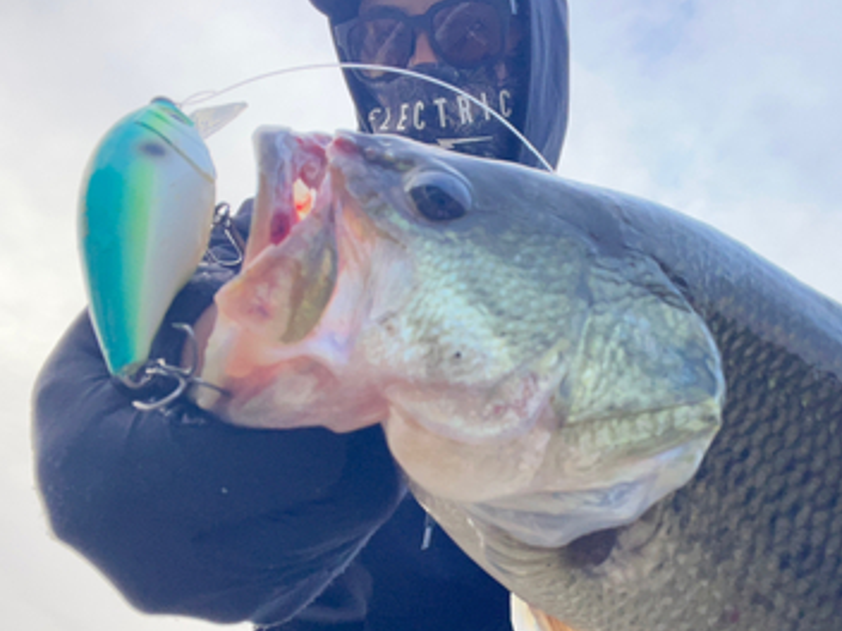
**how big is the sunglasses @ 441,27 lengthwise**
approximately 143 millimetres

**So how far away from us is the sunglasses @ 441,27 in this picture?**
approximately 699 millimetres

